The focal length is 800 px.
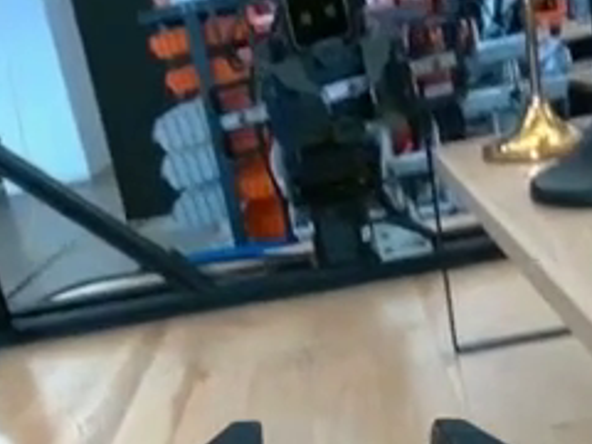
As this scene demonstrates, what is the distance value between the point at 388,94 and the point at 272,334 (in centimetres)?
23.4

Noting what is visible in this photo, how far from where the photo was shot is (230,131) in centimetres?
279.7

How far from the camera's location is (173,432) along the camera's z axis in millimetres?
539

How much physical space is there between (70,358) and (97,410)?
0.451 ft

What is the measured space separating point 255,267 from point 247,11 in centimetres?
191.6

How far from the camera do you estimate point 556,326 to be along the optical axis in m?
0.584

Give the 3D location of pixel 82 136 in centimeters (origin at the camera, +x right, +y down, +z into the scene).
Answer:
(-130.3, -50.6, 490.6)

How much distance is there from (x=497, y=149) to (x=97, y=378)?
38.5 cm

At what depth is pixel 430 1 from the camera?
231.6cm

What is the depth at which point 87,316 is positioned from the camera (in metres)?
0.785

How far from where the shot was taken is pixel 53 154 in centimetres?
494.5

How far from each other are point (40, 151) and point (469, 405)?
4.794m

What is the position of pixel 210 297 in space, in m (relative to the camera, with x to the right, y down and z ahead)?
(-0.083, 0.074, 0.771)

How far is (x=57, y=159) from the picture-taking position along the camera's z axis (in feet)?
16.237

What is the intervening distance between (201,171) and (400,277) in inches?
89.94

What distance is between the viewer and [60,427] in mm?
580

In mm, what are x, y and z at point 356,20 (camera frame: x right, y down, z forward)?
(43, -144, 606)

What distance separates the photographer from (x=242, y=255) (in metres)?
0.941
